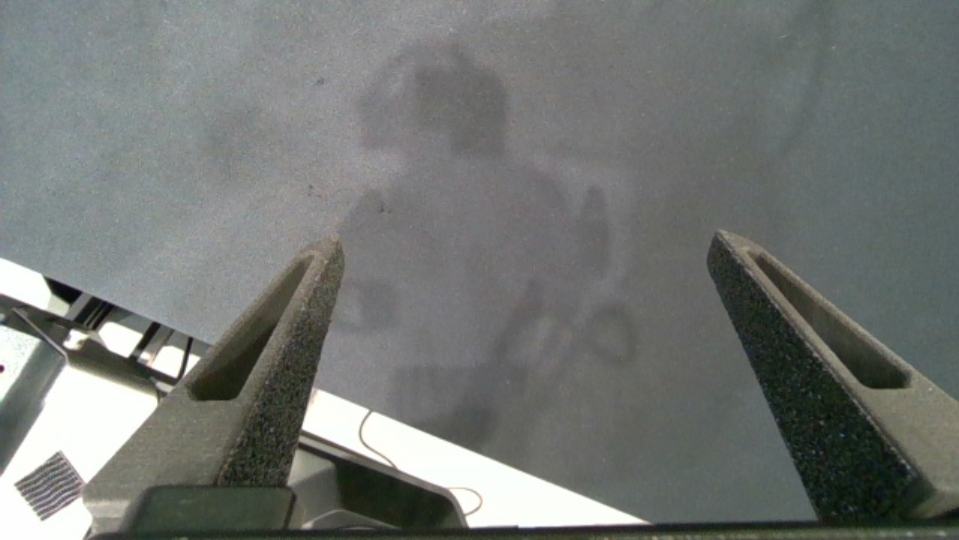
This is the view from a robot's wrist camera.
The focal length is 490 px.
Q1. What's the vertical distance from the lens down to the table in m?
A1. approx. 0.219 m

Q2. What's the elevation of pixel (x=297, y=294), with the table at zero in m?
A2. approx. 0.126 m

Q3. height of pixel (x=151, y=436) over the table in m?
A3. approx. 0.160 m

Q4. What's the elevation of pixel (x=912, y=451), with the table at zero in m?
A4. approx. 0.170 m

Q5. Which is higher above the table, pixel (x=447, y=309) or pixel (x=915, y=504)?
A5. pixel (x=915, y=504)

